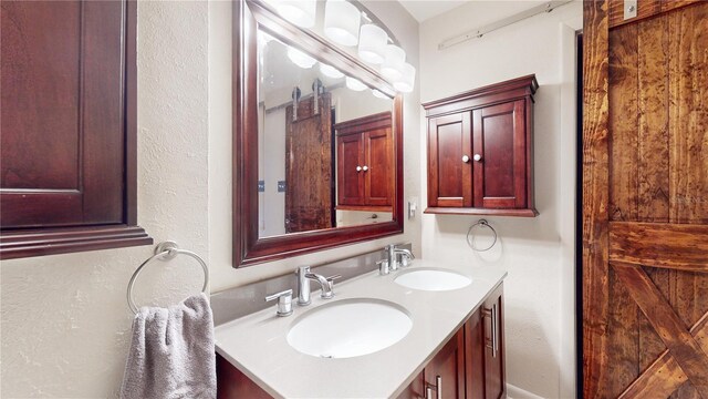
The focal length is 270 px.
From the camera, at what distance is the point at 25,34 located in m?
0.49

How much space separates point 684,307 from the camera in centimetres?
114

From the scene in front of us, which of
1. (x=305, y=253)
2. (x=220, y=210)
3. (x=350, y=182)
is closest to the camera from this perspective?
(x=220, y=210)

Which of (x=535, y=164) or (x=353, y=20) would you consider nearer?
(x=353, y=20)

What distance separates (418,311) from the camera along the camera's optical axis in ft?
3.16

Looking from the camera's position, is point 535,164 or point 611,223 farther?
point 535,164

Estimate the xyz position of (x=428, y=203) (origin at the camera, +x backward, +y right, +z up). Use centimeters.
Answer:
(-180, 49, -3)

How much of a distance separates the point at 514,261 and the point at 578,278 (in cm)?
31

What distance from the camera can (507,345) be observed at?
5.50ft

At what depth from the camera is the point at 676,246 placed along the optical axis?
113cm

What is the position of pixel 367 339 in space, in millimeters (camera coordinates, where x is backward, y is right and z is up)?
(-1031, 52, -525)

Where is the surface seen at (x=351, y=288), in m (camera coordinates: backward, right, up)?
(-1.23, -0.01, -0.40)

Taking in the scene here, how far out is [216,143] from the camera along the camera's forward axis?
890 mm

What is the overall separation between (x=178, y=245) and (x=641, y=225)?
1787 millimetres

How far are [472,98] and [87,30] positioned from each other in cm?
163

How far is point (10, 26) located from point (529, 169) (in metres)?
1.81

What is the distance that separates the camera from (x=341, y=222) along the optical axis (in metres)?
1.37

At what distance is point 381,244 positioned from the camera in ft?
5.33

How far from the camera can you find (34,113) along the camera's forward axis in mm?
497

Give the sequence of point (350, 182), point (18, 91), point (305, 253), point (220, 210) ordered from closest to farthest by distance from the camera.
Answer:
1. point (18, 91)
2. point (220, 210)
3. point (305, 253)
4. point (350, 182)

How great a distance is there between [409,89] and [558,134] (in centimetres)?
85

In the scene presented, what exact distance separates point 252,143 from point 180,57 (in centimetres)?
31

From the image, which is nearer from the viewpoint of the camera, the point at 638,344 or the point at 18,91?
the point at 18,91
